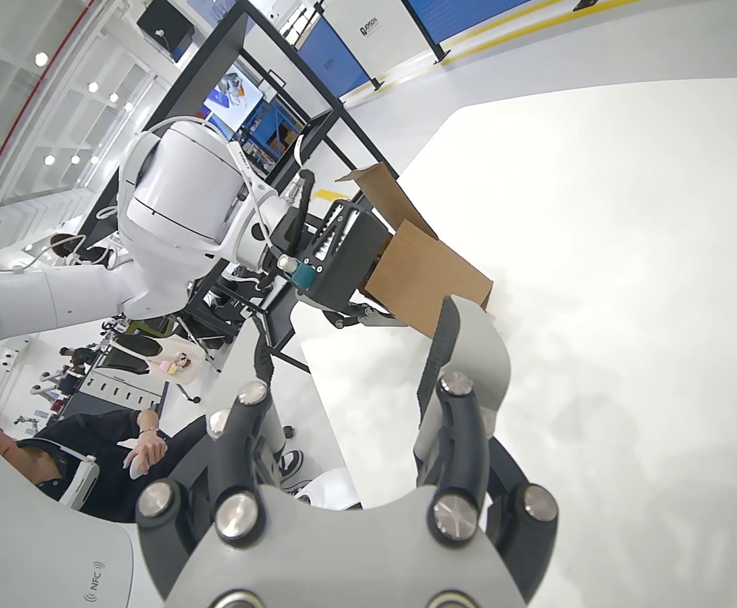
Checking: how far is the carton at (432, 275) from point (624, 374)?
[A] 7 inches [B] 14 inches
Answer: A
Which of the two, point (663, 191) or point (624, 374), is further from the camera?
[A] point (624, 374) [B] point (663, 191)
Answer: B
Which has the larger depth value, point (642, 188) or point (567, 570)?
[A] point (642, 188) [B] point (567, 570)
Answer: A
